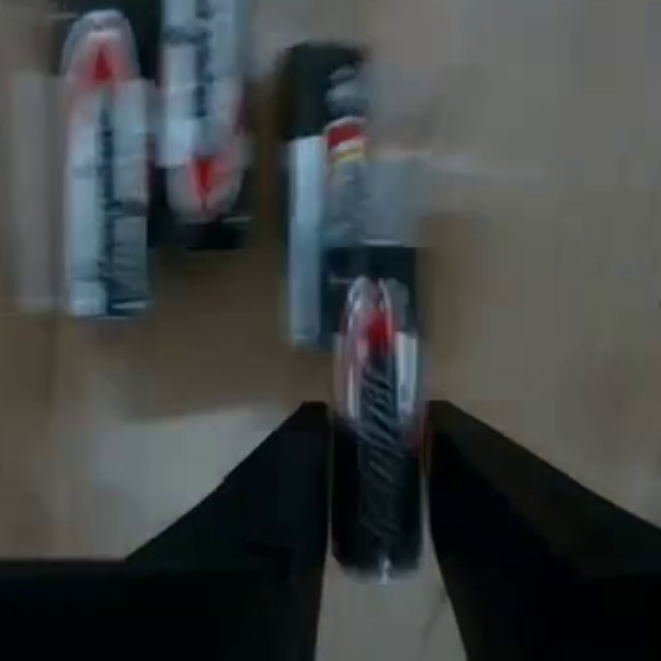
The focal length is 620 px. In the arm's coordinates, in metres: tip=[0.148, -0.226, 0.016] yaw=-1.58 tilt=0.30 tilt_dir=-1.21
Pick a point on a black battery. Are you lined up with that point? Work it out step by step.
Black battery: at (374, 432)
Where the gripper would land: (370, 429)
Gap right in the image ~ -0.004 m
Gap up in the image ~ 0.006 m
Image right, in the arm's axes = (cos(yaw), sin(yaw)) = (cos(-1.58), sin(-1.58)) = (-0.009, -1.000)
Image up, in the arm's axes = (-sin(yaw), cos(yaw)) = (1.000, -0.009)
Move = gap right * image right + gap up * image up = -0.004 * (-0.009, -1.000) + 0.006 * (1.000, -0.009) = (0.006, 0.004) m
New position = tip + move = (0.148, -0.226) + (0.006, 0.004) = (0.154, -0.222) m
Length of the move = sqrt(0.006**2 + 0.004**2) = 0.007 m
Lined up (within 0.02 m)? 0.007 < 0.02, so yes
